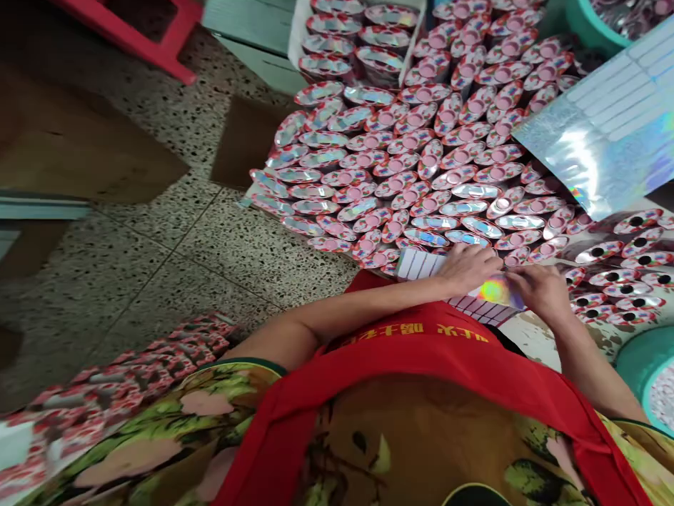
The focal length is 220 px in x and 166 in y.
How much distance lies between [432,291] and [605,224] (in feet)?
1.255

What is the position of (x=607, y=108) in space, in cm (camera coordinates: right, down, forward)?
(36.8, -27.2, 20.7)

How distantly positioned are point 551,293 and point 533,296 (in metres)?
0.026

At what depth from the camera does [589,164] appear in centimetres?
23.4

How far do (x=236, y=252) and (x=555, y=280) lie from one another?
1445mm

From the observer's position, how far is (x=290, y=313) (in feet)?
1.005

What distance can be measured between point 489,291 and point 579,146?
33.6cm

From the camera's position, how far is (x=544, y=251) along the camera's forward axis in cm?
30.9

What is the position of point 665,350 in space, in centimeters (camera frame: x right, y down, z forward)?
(57.4, 23.8, 22.8)

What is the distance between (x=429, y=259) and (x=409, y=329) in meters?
0.166

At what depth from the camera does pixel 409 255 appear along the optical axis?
387mm

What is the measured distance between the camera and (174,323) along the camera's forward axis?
176.0 cm

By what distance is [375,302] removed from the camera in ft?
0.991

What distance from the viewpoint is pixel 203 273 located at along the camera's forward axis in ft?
5.153

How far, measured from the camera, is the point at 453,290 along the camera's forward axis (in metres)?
0.290

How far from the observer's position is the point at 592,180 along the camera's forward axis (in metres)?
0.239

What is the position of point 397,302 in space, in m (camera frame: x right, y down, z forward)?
(0.082, 0.090, 0.297)

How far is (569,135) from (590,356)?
1.378 feet
